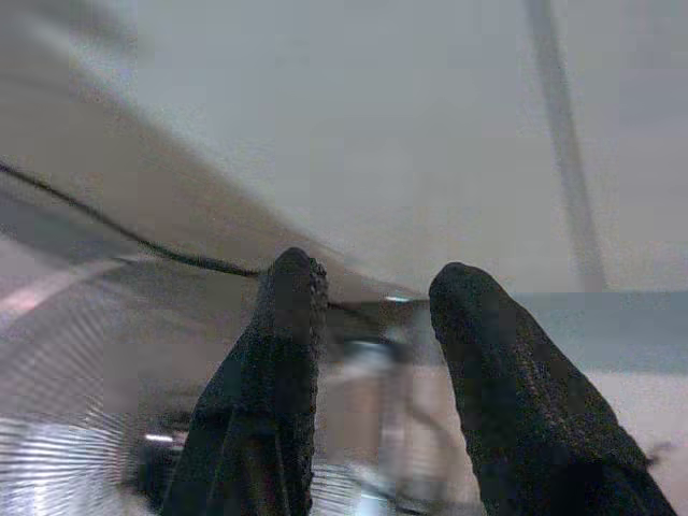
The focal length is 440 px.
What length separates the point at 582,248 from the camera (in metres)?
0.43

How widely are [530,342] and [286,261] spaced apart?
0.05 metres

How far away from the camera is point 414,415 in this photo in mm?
678

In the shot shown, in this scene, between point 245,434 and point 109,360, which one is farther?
point 109,360

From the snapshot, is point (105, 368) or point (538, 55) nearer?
point (538, 55)

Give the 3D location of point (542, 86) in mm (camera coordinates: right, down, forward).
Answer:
(113, -101, 246)

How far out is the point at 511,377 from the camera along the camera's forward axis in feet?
0.22

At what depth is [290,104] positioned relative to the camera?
0.30 m

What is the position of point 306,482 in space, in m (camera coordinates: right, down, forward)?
(-0.006, 0.035, 0.069)

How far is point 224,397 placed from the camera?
64mm

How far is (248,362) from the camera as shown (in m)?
0.07

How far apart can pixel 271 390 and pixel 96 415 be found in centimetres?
46.8

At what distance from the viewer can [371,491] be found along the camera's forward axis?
2.127 feet

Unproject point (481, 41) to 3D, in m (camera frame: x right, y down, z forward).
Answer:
(0.071, -0.116, 0.225)

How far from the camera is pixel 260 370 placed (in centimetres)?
6.7

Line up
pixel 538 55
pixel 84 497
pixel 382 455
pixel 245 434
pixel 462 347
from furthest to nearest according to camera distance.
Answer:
pixel 382 455
pixel 84 497
pixel 538 55
pixel 462 347
pixel 245 434

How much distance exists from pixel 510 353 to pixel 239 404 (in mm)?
42

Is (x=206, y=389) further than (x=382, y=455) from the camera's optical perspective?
No

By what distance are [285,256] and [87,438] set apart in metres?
0.45

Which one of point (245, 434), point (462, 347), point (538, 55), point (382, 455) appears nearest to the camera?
point (245, 434)

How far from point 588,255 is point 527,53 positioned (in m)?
0.28

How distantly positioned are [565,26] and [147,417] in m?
0.49

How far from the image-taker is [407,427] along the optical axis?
0.67m
